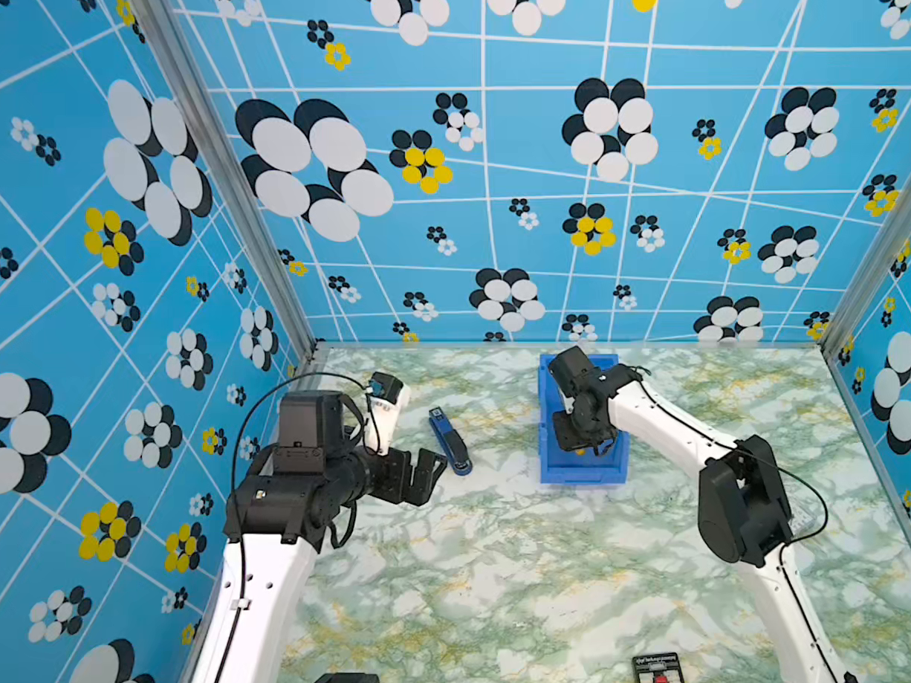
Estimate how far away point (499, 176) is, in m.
0.965
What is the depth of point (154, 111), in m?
0.777
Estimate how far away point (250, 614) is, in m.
0.431
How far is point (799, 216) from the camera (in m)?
1.012
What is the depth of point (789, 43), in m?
0.809
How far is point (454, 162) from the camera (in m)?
0.944
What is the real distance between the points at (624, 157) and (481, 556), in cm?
72.4
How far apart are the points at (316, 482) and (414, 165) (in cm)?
65.7
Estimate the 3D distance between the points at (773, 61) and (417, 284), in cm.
74.0
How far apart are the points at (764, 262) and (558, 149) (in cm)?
48.1
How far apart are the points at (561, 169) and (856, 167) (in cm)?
51.2
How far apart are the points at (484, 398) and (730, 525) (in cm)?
63.5
